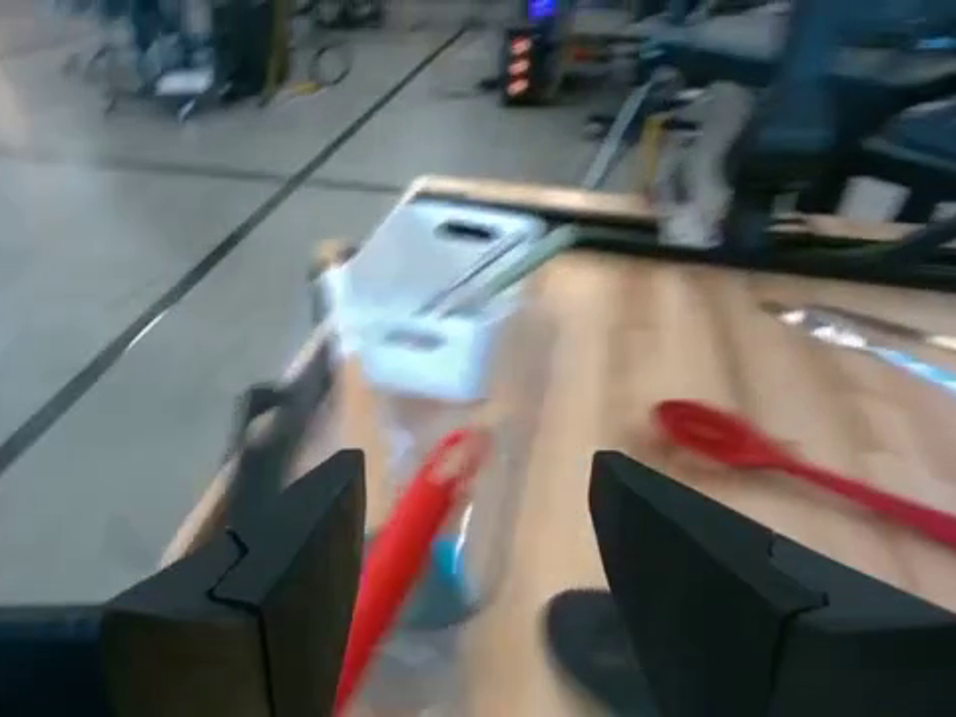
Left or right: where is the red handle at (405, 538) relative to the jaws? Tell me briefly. Left, I think.
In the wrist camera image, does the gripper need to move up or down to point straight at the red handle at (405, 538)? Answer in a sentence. The gripper should go down.
